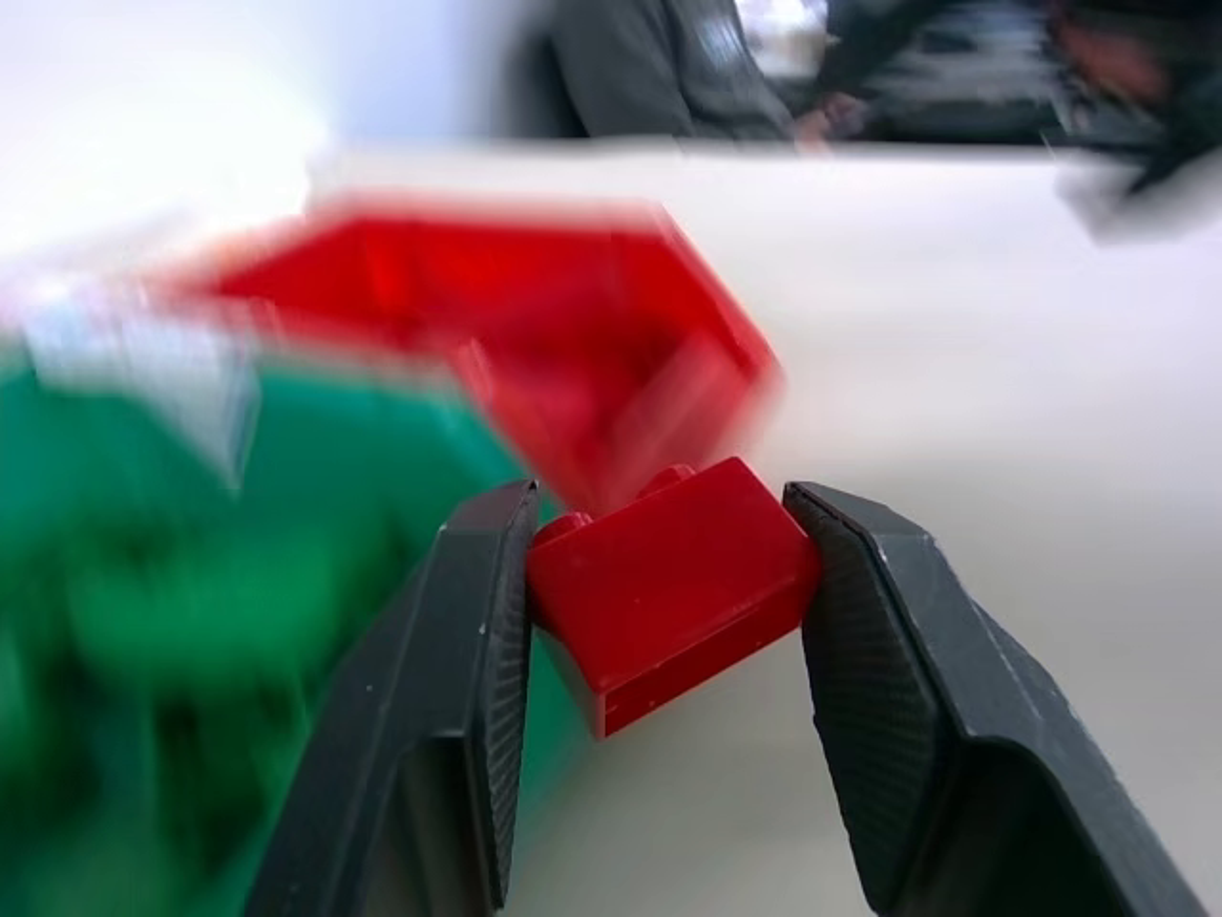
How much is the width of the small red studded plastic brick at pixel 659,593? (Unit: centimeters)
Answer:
approximately 3.1 centimeters
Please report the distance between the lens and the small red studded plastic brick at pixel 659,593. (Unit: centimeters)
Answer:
approximately 8.6 centimeters
